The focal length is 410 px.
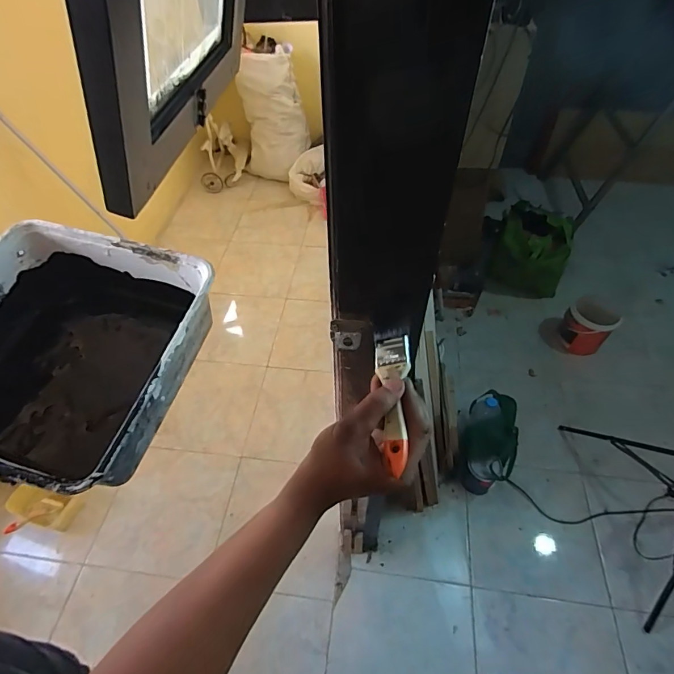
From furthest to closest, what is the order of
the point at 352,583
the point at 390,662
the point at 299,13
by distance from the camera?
the point at 352,583
the point at 390,662
the point at 299,13

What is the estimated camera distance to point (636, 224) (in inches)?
84.60

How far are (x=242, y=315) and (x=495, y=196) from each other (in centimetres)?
161.3

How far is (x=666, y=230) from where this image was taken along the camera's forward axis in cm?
204.7

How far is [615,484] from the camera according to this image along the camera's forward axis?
1.399 m

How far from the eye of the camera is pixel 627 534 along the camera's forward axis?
4.262ft

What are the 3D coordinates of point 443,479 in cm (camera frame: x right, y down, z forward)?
(35.1, 46.7, 136.0)

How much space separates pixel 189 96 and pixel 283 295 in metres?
1.459

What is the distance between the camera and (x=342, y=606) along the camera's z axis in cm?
121.1

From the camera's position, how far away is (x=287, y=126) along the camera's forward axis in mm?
2335

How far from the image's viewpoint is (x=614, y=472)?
4.651 ft

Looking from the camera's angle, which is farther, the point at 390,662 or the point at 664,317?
the point at 664,317

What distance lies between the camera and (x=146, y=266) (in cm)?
37.3

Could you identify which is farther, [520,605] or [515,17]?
[515,17]

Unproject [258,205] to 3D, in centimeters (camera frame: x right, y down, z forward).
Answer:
(-44.7, -75.0, 235.5)

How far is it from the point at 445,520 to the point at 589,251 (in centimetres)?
163.0

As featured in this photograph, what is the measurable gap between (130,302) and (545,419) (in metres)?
1.510

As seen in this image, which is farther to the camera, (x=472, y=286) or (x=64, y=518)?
(x=472, y=286)

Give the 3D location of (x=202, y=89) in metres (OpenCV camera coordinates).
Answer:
(-0.165, -0.305, 0.511)

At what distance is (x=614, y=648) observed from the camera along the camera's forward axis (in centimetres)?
111.6

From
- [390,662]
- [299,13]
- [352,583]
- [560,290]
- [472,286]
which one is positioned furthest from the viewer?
[560,290]

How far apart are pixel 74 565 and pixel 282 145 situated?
2.177 metres

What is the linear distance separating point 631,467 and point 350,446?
150.4 cm
